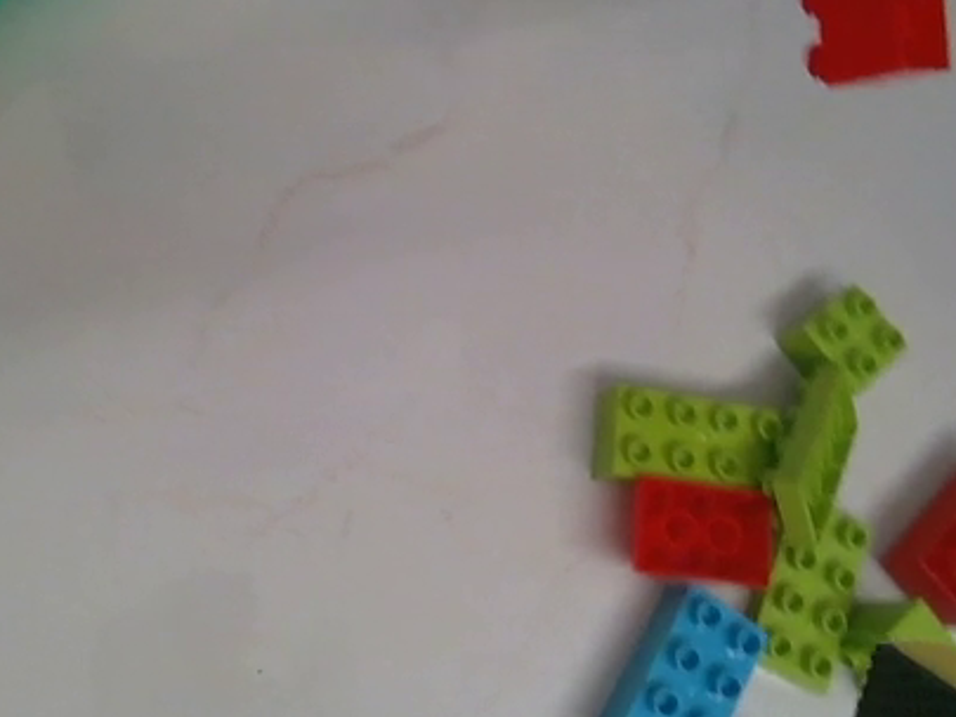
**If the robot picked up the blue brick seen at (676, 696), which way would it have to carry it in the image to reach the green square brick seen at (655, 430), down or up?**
up

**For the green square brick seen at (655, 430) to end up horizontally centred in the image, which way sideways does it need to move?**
left

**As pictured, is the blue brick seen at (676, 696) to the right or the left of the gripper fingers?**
right

